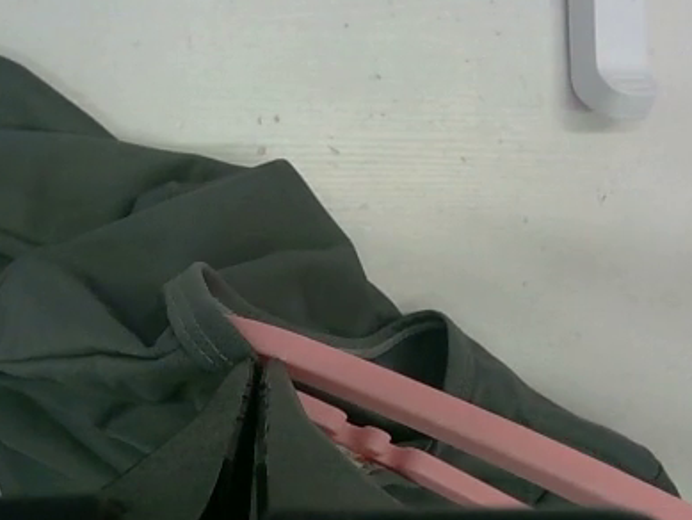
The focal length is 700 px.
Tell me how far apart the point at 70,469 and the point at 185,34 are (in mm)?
194

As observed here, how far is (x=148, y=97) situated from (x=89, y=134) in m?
0.034

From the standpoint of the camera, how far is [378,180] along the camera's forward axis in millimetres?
335

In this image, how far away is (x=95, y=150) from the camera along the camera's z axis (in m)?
0.278

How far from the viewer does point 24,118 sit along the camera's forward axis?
0.909 feet

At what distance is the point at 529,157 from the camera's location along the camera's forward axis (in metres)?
0.354

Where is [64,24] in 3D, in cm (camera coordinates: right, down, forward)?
(-12.4, -10.4, 30.0)

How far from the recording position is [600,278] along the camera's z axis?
14.35 inches

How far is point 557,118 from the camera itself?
14.06 inches

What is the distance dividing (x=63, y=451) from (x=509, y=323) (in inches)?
8.55

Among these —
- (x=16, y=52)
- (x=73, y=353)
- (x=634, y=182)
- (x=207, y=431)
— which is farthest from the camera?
(x=634, y=182)

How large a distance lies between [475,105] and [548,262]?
0.086m

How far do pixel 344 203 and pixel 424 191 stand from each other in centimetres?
4.0

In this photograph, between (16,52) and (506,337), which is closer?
(16,52)

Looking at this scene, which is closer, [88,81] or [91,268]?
[91,268]

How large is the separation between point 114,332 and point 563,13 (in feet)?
0.884

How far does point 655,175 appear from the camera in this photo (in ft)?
1.217

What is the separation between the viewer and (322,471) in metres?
0.079

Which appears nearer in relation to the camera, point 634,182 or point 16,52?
point 16,52

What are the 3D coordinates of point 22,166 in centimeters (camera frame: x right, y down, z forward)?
(-12.7, -3.7, 26.3)

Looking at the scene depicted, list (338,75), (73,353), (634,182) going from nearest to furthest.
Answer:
(73,353), (338,75), (634,182)

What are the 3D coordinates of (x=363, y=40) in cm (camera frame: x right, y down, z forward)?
(0.8, -10.3, 33.3)

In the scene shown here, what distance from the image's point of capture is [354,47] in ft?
1.088
